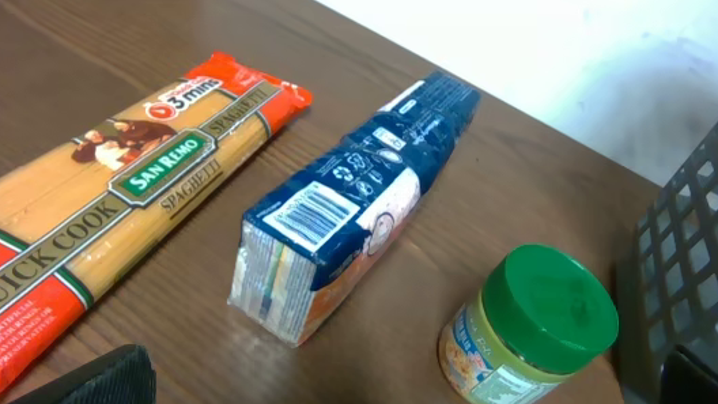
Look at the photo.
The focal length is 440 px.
**Question:** How far back from the lens is the spot at pixel (511,182), in cm?
**Answer:** Depth: 45.1 cm.

**Question:** How far back from the lens is the spot at pixel (87,397), in cm?
**Answer:** Depth: 7.2 cm.

**Question:** How far back from the lens is the spot at pixel (21,294), in cm?
**Answer:** Depth: 19.5 cm.

**Question:** How far back from the lens is the spot at pixel (19,370), in cm?
**Answer:** Depth: 18.9 cm.

**Question:** How far back from the lens is the spot at pixel (63,223), in cm?
**Answer:** Depth: 22.5 cm.

